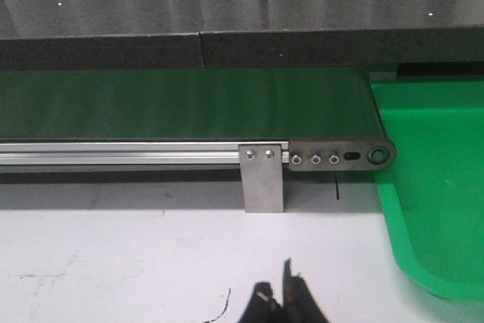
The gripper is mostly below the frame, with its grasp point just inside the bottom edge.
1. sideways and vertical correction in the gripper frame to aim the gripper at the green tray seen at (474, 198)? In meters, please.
right 0.169, down 0.060
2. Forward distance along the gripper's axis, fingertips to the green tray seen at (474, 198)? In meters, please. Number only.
0.249
